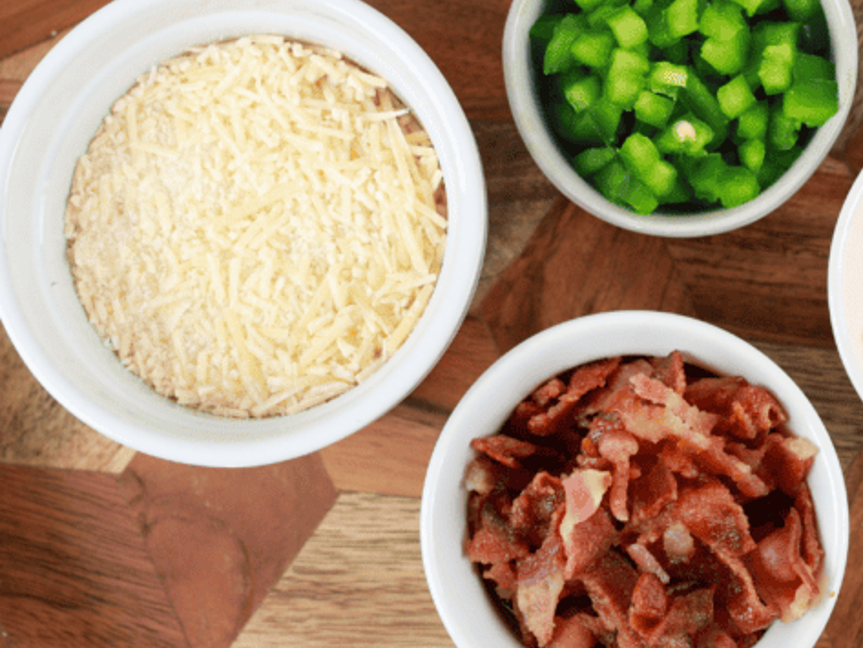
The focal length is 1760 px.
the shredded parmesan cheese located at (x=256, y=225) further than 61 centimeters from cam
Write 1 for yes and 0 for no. 0
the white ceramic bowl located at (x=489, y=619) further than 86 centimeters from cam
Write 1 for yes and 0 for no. 0
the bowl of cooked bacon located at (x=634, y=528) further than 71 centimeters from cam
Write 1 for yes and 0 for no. 0
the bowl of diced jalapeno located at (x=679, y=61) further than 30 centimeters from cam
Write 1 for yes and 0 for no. 1
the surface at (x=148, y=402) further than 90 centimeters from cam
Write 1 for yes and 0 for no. 0
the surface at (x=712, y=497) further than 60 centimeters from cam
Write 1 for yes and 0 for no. 0
